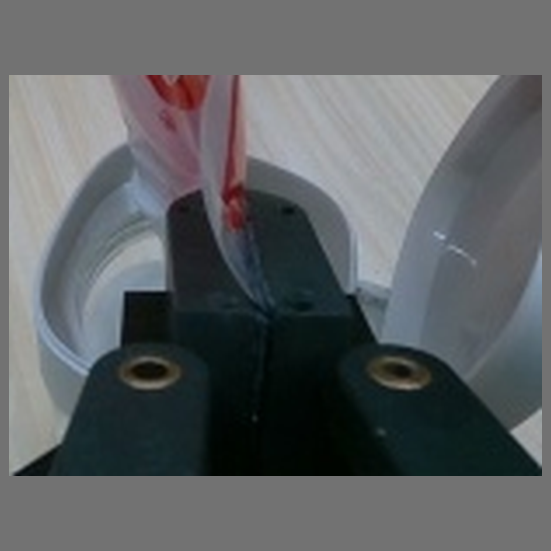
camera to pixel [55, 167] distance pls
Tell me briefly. Approximately 31.4 cm.
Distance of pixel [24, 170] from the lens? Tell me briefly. Maybe 31.1 cm.
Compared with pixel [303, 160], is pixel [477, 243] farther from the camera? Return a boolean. False
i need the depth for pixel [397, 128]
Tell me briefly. Around 36.0 cm.
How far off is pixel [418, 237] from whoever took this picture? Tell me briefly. 19.0 cm or so.
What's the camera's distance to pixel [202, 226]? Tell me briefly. It's roughly 11.1 cm from the lens.
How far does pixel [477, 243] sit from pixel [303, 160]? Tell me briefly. They're about 17.4 cm apart.
